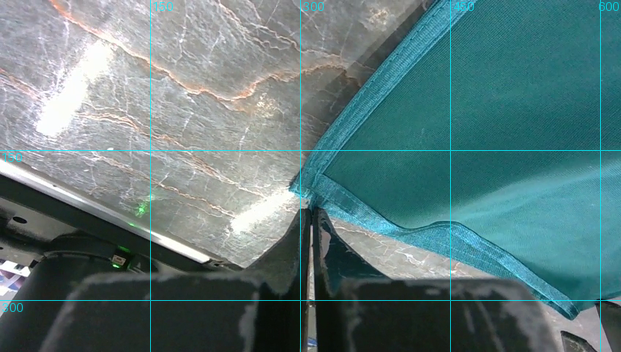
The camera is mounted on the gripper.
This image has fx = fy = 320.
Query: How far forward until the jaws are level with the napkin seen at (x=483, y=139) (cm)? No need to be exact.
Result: 2 centimeters.
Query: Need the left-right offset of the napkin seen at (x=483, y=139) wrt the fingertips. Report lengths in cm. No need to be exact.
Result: 7 centimeters right.
